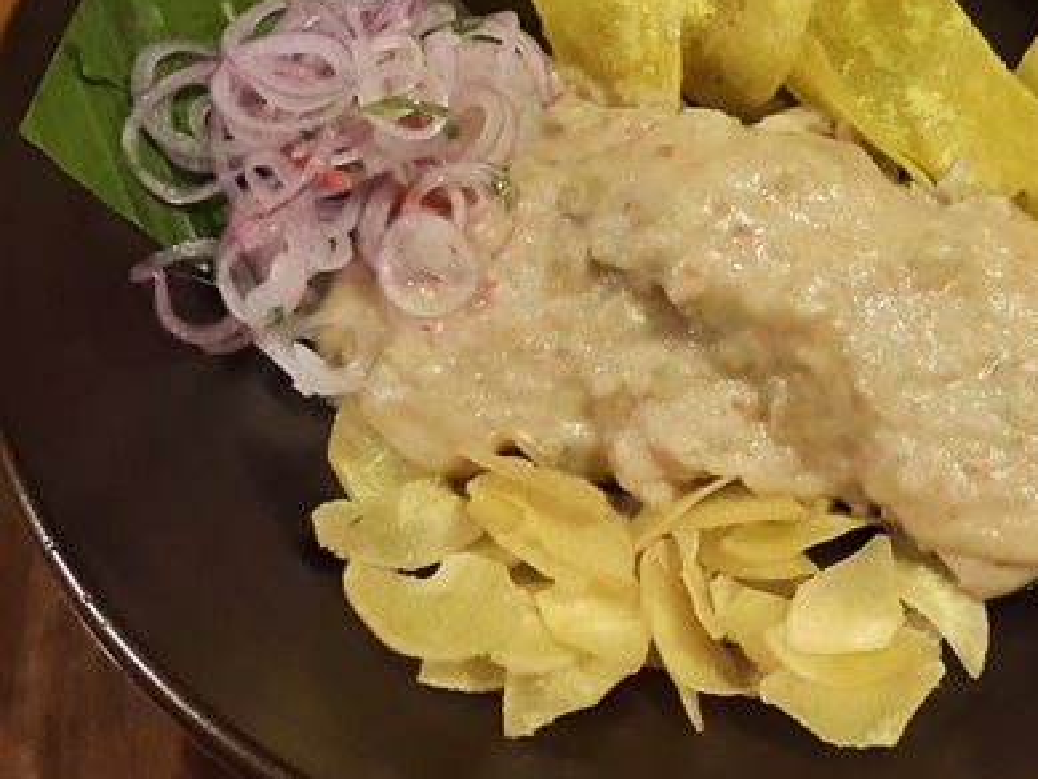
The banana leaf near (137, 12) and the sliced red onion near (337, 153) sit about 43 mm from each other.
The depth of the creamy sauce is 415 mm.
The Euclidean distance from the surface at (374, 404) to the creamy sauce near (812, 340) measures 74 mm.
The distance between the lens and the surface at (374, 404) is 427 mm.
